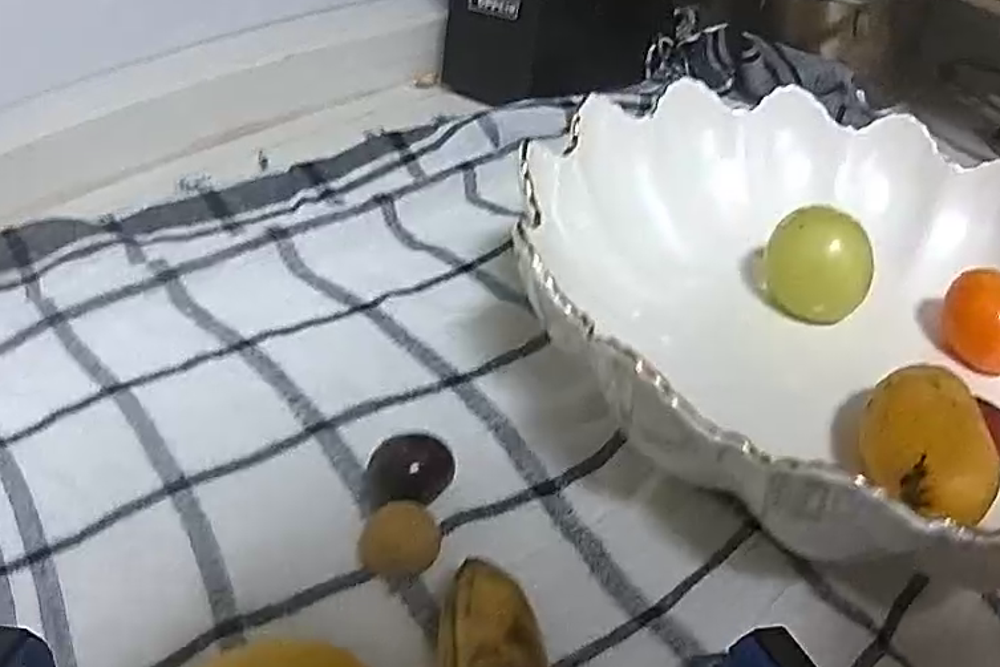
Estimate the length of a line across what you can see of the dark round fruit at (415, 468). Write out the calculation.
True size ≈ 2.7 cm
Edge pixels: (367, 472), (453, 466)
Apparent size = √((453 − 367)² + (472 − 466)²) = 86 px
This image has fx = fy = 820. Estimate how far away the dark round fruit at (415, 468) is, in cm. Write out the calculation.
Depth = focal length × true size ÷ apparent size = 820 × 2.7 ÷ 86 = 25.7 cm
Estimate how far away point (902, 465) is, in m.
0.212
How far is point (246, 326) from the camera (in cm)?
33.6
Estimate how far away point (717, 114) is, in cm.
35.2
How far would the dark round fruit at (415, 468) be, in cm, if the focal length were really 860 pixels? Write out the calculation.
Depth = focal length × true size ÷ apparent size = 860 × 2.7 ÷ 86 = 27.0 cm
